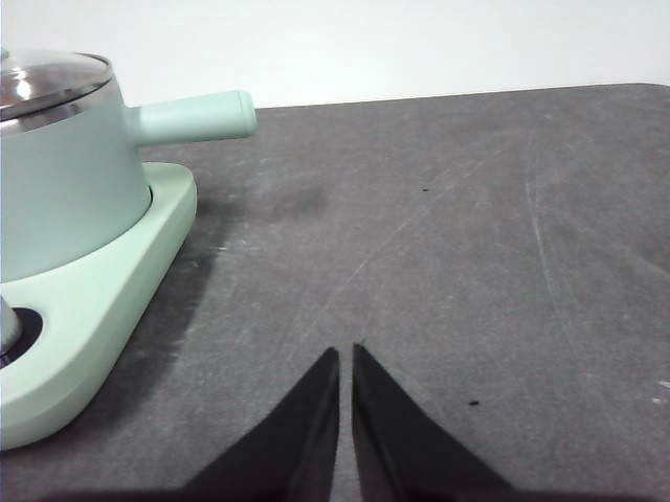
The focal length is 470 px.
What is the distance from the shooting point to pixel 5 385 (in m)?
0.205

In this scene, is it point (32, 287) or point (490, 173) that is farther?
point (490, 173)

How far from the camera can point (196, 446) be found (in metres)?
0.238

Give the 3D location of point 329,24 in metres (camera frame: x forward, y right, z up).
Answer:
(0.645, -0.019, 0.307)

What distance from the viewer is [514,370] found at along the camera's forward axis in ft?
0.864

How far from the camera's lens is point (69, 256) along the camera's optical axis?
0.920ft

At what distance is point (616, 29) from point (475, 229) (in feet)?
1.504

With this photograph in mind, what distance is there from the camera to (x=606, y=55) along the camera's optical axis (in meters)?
0.658

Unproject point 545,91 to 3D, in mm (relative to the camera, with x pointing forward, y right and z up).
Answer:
(673, 287, 225)

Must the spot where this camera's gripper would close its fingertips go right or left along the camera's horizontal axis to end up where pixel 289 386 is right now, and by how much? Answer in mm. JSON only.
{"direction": "left", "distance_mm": 31}

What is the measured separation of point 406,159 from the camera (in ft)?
1.680

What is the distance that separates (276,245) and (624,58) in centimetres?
58.5

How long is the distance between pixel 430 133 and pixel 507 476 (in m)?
0.435

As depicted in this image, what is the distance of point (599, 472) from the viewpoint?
0.700ft

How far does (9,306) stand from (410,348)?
0.694 ft

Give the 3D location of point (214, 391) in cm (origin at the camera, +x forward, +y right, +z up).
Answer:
(26.5, -7.2, -8.0)

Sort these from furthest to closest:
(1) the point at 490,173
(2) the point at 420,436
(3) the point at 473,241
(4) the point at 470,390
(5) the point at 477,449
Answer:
(1) the point at 490,173
(3) the point at 473,241
(4) the point at 470,390
(5) the point at 477,449
(2) the point at 420,436

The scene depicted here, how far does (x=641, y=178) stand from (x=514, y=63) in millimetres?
301

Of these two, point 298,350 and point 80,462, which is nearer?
point 80,462

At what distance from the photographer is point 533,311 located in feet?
0.991

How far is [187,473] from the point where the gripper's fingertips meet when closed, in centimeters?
14.9

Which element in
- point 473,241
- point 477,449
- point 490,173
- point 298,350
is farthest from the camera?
point 490,173

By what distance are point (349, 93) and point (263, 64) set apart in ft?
0.423

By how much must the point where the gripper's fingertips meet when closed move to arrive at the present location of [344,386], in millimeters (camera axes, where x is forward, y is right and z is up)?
(139, 0, -47)

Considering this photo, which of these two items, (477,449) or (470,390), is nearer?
(477,449)

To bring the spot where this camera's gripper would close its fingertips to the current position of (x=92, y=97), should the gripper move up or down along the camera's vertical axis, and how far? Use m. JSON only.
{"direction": "up", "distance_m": 0.117}

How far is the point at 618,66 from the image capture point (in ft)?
2.183
